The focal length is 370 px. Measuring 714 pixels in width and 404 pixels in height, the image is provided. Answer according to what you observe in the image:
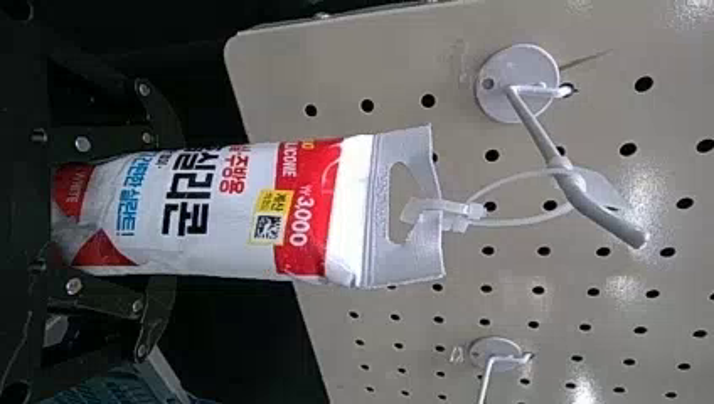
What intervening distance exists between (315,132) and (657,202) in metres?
0.170

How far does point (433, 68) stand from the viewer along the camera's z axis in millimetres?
162

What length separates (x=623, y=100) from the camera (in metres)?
0.153

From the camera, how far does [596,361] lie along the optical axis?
232mm

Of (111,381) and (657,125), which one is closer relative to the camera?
(657,125)

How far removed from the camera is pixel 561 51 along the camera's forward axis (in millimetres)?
149

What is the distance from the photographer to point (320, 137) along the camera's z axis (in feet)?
0.622

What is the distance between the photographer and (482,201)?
190 millimetres

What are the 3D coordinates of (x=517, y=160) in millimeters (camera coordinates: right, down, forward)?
(77, -19, 176)

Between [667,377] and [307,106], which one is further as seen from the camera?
[667,377]

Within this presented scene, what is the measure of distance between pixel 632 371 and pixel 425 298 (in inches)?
5.50

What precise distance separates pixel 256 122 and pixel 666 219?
0.210 metres

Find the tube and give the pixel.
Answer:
(219,209)

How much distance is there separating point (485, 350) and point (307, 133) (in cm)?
18.4

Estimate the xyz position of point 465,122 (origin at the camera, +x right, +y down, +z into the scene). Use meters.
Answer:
(0.051, -0.037, 0.171)

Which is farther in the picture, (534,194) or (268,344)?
(268,344)

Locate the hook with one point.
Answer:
[573,180]

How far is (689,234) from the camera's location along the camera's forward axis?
177 mm

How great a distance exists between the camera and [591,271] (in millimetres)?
199
